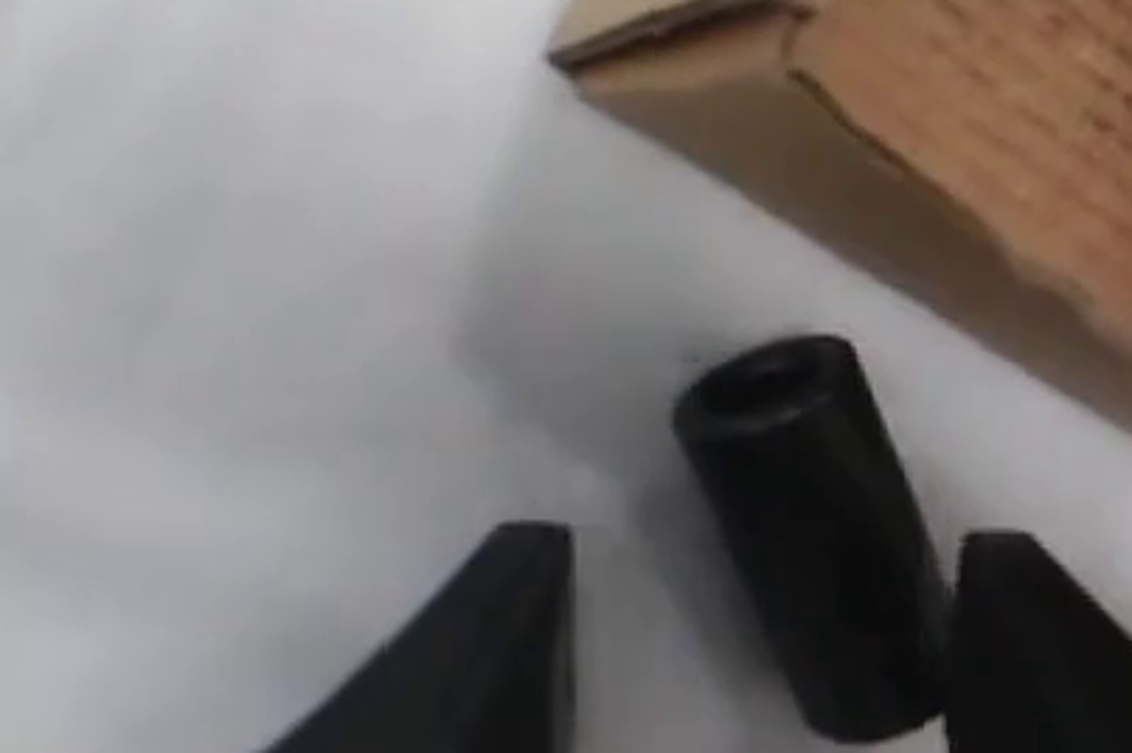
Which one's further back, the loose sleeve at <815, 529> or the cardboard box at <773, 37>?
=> loose sleeve
